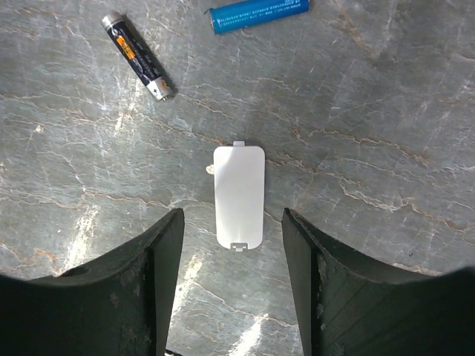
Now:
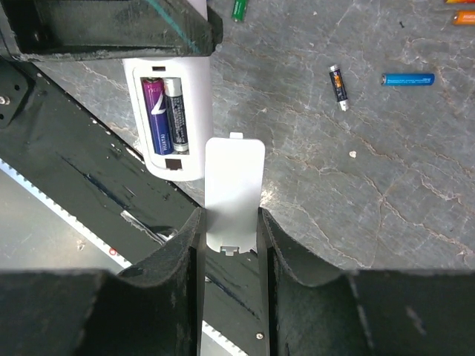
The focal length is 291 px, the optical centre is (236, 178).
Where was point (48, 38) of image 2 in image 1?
moved
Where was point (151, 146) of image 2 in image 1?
out of view
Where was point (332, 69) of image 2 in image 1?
[108, 24]
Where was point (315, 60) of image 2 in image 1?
[81, 14]
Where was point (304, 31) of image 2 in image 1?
out of view
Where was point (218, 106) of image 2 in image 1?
out of view
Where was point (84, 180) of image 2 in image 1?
out of view
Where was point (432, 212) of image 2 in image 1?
[373, 234]
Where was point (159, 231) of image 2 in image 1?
out of view
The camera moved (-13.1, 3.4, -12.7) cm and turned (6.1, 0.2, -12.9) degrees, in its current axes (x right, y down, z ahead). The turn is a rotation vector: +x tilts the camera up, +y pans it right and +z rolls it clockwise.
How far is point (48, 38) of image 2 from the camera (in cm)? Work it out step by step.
In image 1: it moved, so can't triangulate
Depth by eye ≈ 12.6 cm
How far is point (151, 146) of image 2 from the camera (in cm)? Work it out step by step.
In image 1: out of view, so can't triangulate
Depth by eye ≈ 16.7 cm
